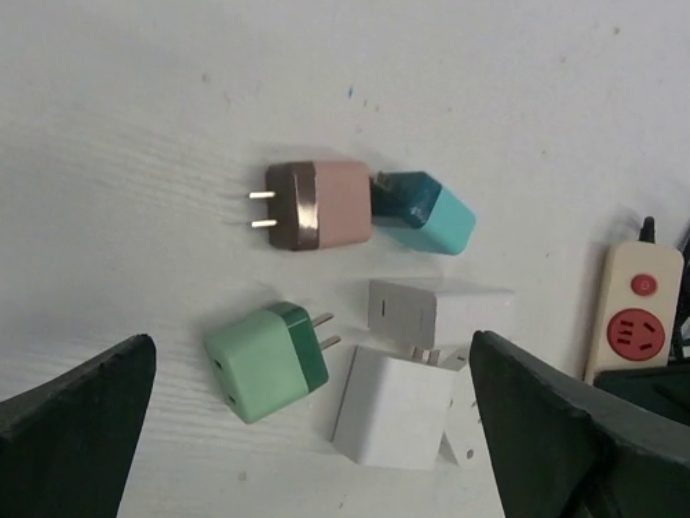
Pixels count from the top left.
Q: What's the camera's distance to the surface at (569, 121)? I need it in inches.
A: 14.8 in.
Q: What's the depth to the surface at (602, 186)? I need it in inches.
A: 15.8 in.
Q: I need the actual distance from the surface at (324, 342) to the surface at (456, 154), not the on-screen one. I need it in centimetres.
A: 13.8 cm.
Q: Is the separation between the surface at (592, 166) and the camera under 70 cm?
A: Yes.
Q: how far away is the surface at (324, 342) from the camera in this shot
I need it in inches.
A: 11.0 in.
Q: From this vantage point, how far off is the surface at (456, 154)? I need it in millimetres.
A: 321 mm.
